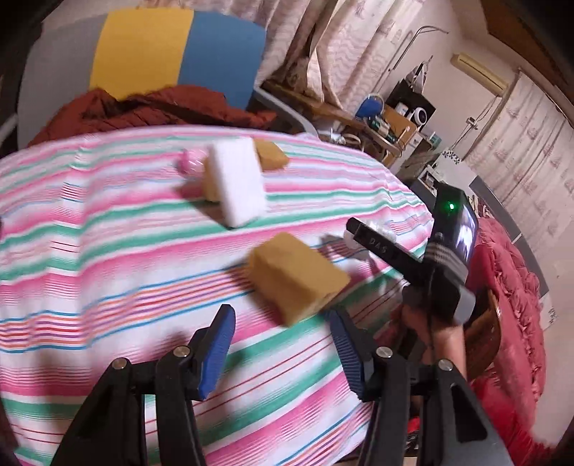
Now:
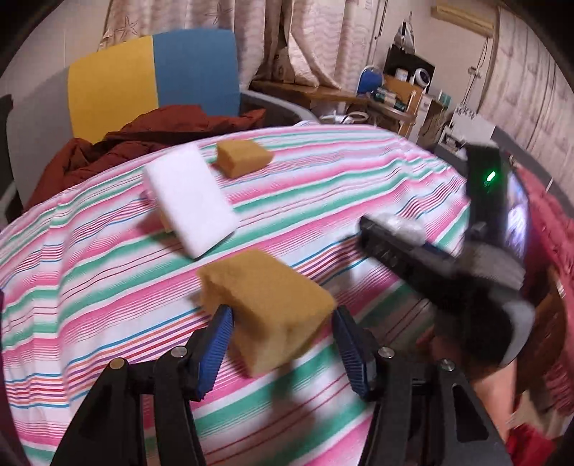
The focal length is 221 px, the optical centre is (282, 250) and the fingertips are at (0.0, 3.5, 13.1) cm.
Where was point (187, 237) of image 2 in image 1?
[233, 211]
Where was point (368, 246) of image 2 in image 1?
[365, 239]
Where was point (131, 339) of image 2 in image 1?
[175, 283]
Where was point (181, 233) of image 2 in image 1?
[228, 206]
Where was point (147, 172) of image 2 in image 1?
[214, 150]
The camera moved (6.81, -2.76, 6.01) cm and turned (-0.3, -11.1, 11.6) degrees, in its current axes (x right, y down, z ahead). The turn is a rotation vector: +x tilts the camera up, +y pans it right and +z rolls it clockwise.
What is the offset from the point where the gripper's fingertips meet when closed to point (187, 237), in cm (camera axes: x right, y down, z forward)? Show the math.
Same point in image 1: (233, 211)
Lens distortion: small
Without the rotation = (233, 211) rotated by (0.3, 11.1, -11.6) degrees = (270, 217)
Disparity in x = 270 - 187 = 83 px
Pixels from centre = 270 - 282 = -12 px
Depth = (focal length * move right - pixels from centre * move ahead) / disparity = (221 * 6.81 - (-12) * 6.01) / 83 = (1505.01 - (-72.12)) / 83 = 1577.13 / 83 = 19.0 cm
Right of the camera ~ -8.7 cm
Down from the camera ~ -1.1 cm
Offset = (right, down, depth) - fingertips = (-8.7, -1.1, 19.0) - (0.0, 3.5, 13.1) = (-8.7, -4.6, 5.9) cm
Between the fingers? no
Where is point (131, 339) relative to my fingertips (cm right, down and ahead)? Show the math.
Same point in image 1: (175, 283)
Lens distortion: too large to triangulate
Depth ~ 13.4 cm
Right of the camera ~ -11.9 cm
Down from the camera ~ 7.1 cm
Offset = (right, down, depth) - fingertips = (-11.9, 7.1, 13.4) - (0.0, 3.5, 13.1) = (-11.9, 3.6, 0.3) cm
Between the fingers? no
